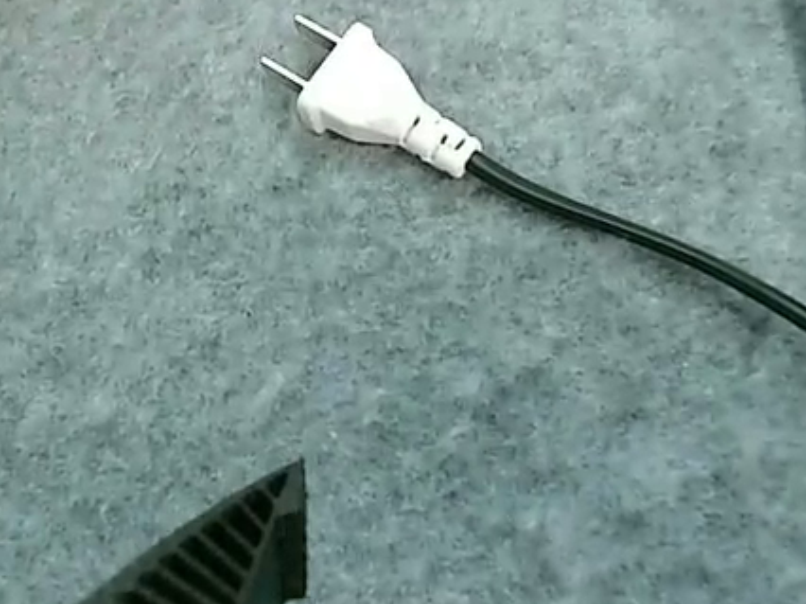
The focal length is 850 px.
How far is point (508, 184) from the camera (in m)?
0.179
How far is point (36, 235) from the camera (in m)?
0.203
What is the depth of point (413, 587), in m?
0.166
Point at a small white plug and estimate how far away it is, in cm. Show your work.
Location: (358, 97)
Edges: (341, 133), (406, 70)
Size in the image = √((406 - 341)² + (133 - 70)²) = 91 px
True size ≈ 1.9 cm
Depth = focal length × true size / size in the image = 850 × 1.9 / 91 = 17.7 cm
